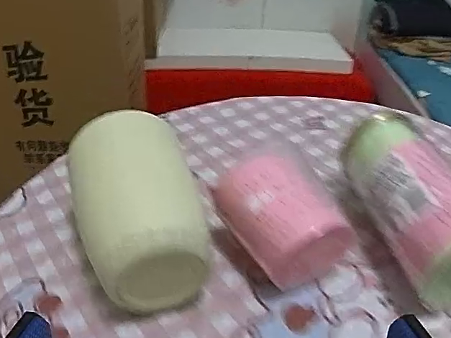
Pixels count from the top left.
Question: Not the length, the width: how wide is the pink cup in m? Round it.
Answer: Approximately 0.06 m

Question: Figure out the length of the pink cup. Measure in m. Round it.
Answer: Approximately 0.08 m

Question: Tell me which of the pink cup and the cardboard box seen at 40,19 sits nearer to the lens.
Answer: The pink cup

